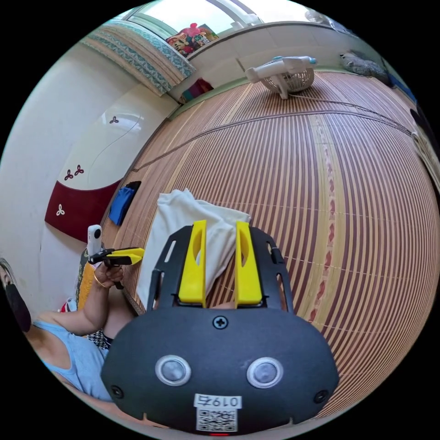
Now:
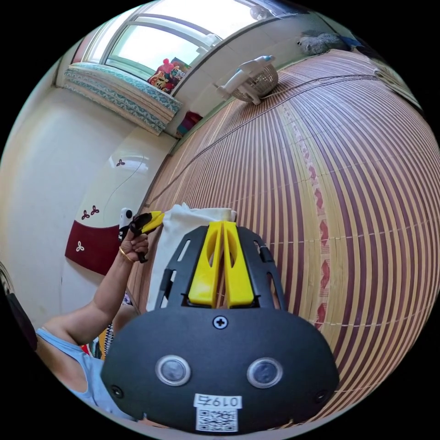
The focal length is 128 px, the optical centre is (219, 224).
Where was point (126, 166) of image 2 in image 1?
[119, 124]
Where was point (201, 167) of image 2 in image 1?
[213, 149]
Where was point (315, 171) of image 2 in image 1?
[335, 206]
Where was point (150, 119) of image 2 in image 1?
[156, 78]
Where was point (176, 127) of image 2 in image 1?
[182, 92]
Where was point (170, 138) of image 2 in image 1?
[172, 101]
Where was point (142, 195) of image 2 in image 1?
[131, 158]
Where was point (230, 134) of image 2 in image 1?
[251, 122]
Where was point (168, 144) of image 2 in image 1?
[168, 107]
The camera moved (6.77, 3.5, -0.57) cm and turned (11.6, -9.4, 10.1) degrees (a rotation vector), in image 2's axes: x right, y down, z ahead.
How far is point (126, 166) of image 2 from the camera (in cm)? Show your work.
In image 1: (119, 124)
Lens distortion: too large to triangulate
Depth ≈ 106.9 cm
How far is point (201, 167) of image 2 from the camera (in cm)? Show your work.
In image 1: (213, 149)
Lens distortion: too large to triangulate
Depth ≈ 40.7 cm
